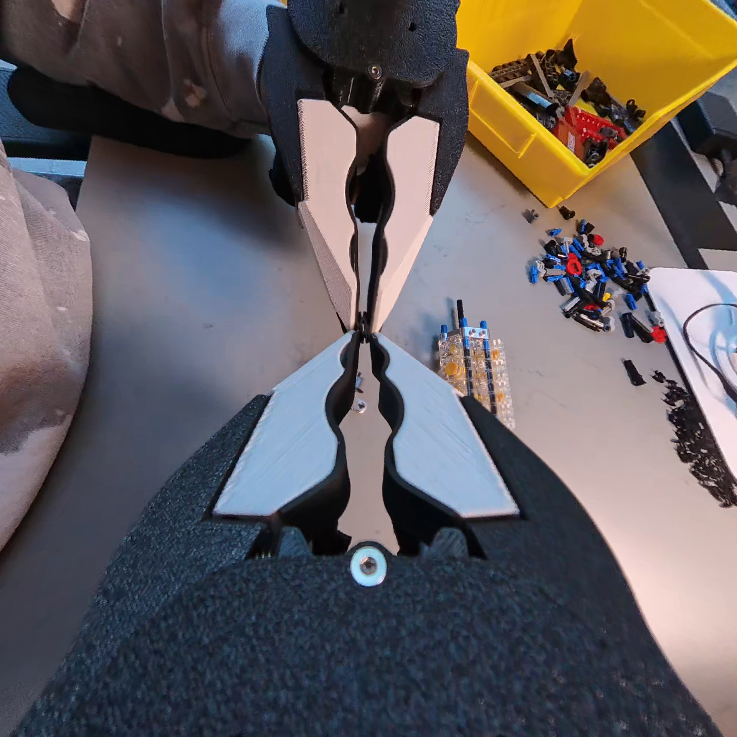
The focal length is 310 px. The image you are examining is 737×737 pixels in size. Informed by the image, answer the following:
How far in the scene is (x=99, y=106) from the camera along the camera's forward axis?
0.772 feet

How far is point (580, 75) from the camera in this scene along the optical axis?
40.7 cm

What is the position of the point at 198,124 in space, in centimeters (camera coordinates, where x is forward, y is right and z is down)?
(24.5, -13.5, -19.3)

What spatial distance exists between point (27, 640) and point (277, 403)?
0.183 meters

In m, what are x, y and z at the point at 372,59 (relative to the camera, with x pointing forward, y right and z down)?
(0.130, 0.002, -0.130)

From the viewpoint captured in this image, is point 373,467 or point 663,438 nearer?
point 373,467

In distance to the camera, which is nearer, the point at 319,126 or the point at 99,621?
the point at 99,621

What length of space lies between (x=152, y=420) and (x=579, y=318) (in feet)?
1.128

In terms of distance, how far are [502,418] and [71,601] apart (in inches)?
10.09

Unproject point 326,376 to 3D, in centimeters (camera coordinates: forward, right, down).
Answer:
(10.5, -1.4, 0.3)

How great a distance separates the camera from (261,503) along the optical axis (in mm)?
66

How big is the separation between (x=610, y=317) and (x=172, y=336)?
0.362m

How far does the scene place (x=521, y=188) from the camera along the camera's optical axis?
0.330 meters

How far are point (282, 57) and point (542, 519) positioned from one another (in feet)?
0.607

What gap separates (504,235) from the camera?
0.301 meters

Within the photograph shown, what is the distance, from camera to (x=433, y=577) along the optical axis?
51 millimetres

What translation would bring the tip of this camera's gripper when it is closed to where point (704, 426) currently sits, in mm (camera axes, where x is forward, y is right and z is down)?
(118, 295, 65)

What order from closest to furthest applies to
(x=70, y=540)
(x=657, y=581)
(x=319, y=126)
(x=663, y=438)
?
(x=319, y=126) < (x=70, y=540) < (x=657, y=581) < (x=663, y=438)

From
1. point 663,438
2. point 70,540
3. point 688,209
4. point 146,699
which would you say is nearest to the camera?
point 146,699

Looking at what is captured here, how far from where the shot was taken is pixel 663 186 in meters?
0.389

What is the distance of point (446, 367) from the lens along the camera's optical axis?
0.717ft

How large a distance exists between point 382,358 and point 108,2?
27.9cm

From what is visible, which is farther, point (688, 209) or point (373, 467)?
point (688, 209)

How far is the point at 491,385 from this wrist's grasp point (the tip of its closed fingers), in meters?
0.110

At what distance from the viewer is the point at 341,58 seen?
0.127 meters

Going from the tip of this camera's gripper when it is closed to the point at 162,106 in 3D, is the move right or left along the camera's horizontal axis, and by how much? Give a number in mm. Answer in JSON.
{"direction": "left", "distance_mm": 155}

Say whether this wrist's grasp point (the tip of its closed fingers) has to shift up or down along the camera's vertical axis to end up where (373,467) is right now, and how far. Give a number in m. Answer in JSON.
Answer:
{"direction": "down", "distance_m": 0.080}
